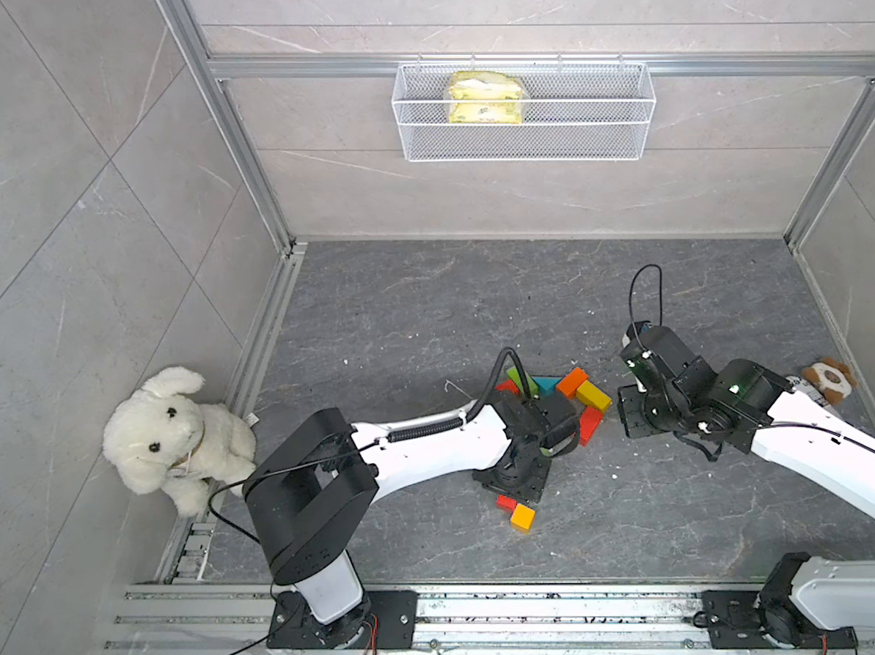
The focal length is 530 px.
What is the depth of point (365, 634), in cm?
73.5
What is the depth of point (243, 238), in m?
1.103
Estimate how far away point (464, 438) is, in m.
0.560
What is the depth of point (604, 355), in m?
1.037
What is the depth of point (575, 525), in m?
0.837
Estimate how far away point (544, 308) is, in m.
1.114
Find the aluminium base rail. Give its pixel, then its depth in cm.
(180, 640), 73.6 cm
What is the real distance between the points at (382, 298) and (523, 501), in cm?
54.8
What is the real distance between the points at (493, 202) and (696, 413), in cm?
75.6
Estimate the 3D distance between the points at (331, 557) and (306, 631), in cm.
37.8
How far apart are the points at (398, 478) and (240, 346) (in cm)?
77.1
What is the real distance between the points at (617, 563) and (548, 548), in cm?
10.5
